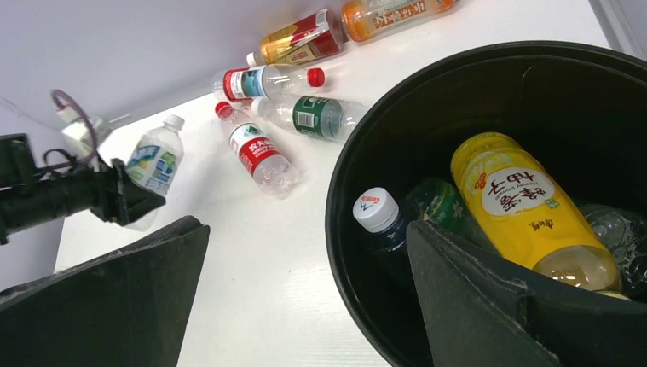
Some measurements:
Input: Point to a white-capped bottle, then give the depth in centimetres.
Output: (377, 211), 27.8 centimetres
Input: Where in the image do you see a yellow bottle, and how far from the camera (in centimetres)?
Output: (520, 204), 24.9 centimetres
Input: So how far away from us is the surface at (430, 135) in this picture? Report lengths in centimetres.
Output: Approximately 34.2 centimetres.
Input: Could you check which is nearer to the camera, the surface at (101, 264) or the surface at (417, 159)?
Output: Closer: the surface at (101, 264)
